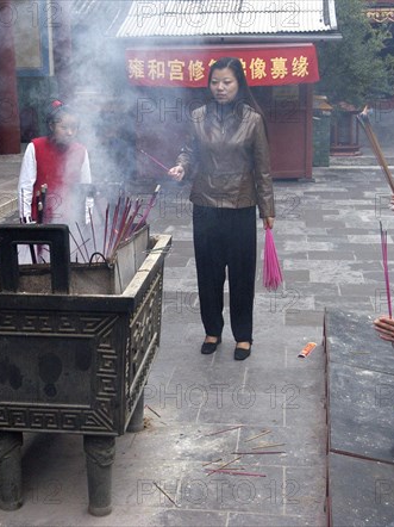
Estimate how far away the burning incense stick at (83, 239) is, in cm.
493.2
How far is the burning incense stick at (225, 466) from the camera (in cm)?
383.6
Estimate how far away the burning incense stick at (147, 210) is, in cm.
427.7
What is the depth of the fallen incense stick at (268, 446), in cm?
404.3
